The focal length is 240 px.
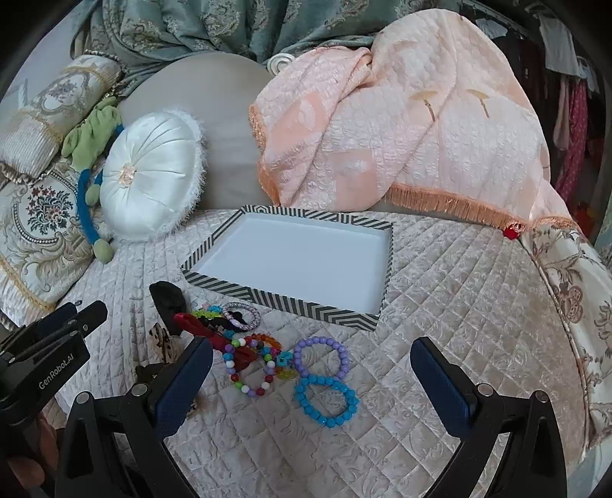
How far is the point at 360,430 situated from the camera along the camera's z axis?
7.87 inches

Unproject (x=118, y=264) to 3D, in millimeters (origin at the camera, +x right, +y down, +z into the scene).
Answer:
(-484, -18, 460)

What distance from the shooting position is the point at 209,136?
1.703 feet

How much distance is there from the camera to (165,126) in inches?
17.06

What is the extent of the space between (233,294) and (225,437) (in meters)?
0.211

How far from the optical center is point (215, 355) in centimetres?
28.0

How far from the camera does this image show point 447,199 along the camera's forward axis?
18.31 inches

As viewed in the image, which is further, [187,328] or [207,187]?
[207,187]

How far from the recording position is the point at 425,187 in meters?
0.454

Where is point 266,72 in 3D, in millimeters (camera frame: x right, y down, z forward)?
(-117, -553, 476)

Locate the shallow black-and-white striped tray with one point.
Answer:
(386, 268)

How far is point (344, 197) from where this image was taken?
0.515 meters

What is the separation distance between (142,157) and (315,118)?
44.1 cm

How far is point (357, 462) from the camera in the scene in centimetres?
17.4

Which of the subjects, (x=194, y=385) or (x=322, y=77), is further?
(x=322, y=77)

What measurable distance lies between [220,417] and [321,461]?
0.395ft

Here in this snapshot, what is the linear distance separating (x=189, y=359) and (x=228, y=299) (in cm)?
28.5

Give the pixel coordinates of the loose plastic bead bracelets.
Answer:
[325,398]

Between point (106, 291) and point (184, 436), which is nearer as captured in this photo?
point (184, 436)
